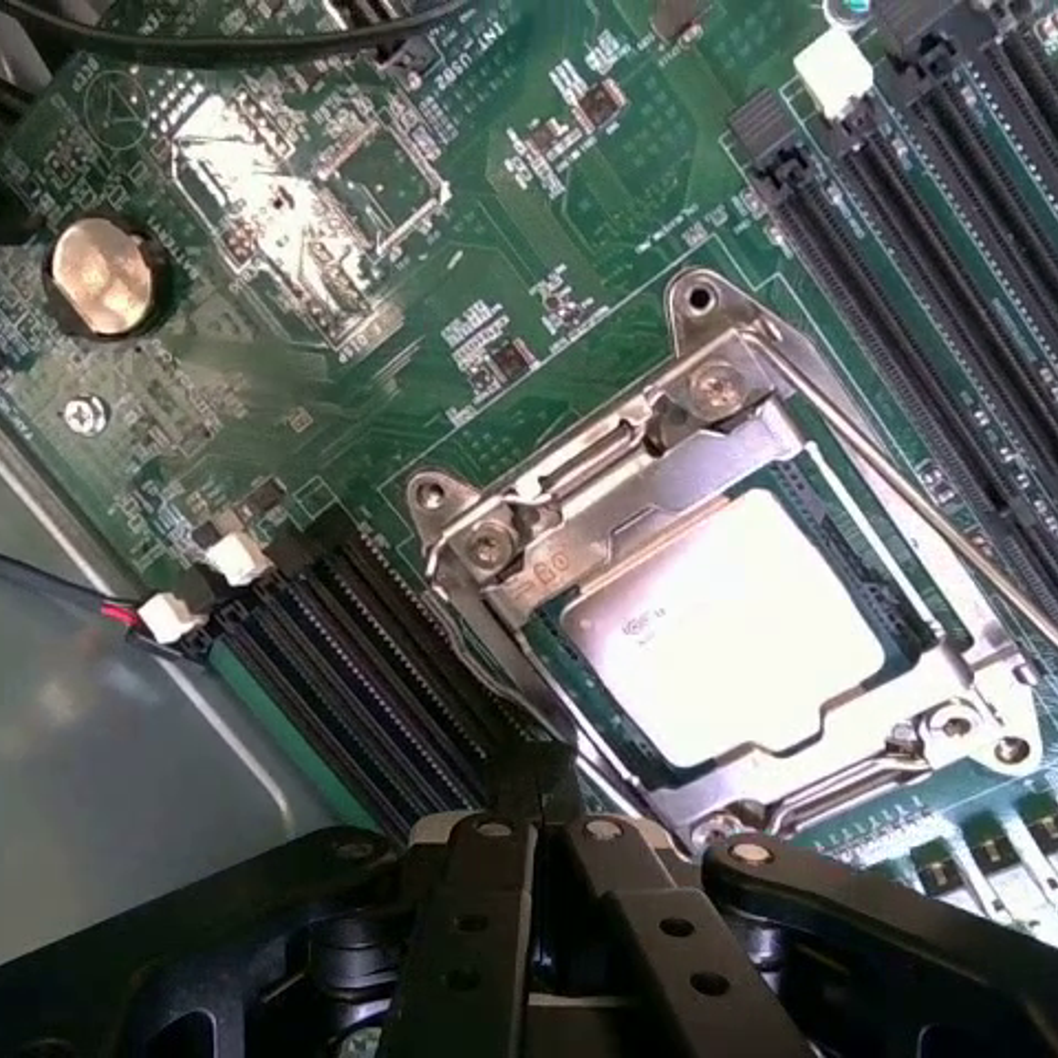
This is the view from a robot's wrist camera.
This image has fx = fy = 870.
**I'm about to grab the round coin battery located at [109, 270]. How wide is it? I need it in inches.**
0.8 in

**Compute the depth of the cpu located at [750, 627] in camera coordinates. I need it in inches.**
5.7 in

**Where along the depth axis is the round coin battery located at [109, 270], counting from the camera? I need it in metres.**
0.152 m

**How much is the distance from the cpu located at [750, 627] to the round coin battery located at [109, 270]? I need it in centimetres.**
12.7 cm

